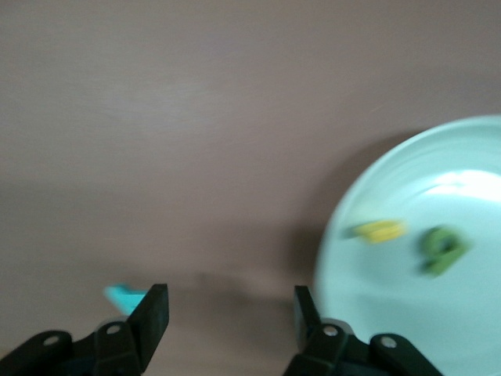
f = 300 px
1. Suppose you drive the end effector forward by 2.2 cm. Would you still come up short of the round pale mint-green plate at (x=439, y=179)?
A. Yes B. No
A
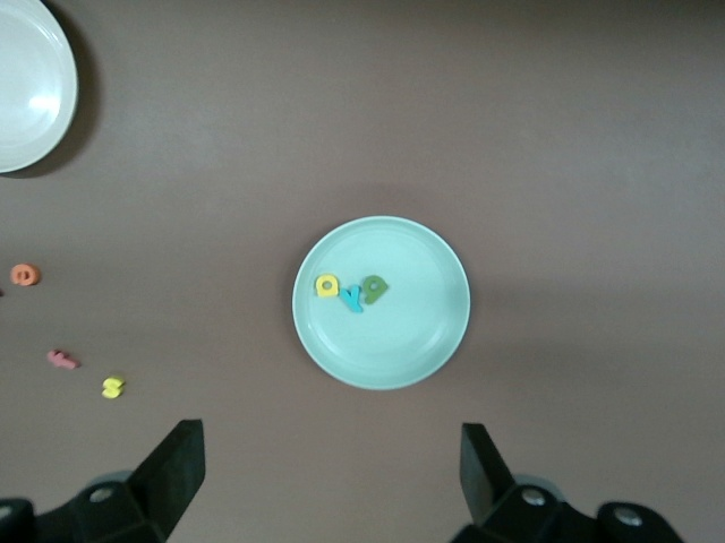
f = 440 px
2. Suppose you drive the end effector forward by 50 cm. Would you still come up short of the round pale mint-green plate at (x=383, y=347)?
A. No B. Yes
A
